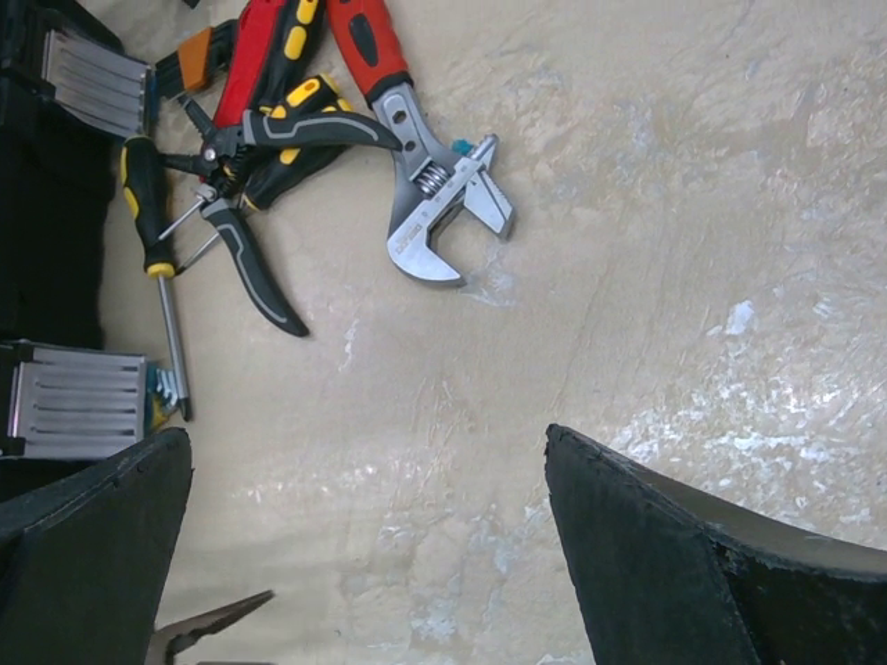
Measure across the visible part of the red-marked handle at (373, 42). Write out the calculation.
Physical span ≈ 3.3 cm
Opposite edges: (343, 55), (395, 34)
Span in the image = √((395 − 343)² + (55 − 34)²) = 56 px
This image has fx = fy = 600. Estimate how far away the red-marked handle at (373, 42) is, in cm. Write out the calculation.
Distance from the camera = focal length × physical span ÷ span in the image = 600 × 3.3 ÷ 56 = 35.4 cm
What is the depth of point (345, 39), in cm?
35.9
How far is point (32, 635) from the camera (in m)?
0.079
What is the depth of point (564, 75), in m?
0.310
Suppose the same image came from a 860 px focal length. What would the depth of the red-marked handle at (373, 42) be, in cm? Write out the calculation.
Distance from the camera = focal length × physical span ÷ span in the image = 860 × 3.3 ÷ 56 = 50.7 cm
